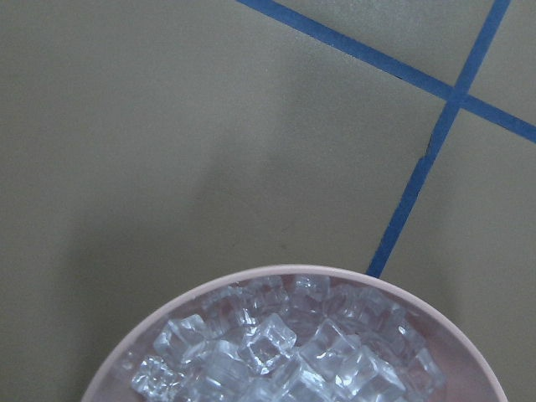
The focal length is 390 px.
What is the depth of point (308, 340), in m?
0.21
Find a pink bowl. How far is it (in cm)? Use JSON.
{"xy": [471, 380], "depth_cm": 18.1}
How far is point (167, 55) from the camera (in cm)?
25.3
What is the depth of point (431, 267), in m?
0.26
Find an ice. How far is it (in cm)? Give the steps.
Position in the image: (265, 351)
Endpoints: (247, 364), (288, 328)
Span in pixels = √((288 − 247)² + (364 − 328)²) = 55 px
True span ≈ 3.0 cm
Distance = focal length × true span / span in pixels = 390 × 3.0 / 55 = 21.3 cm
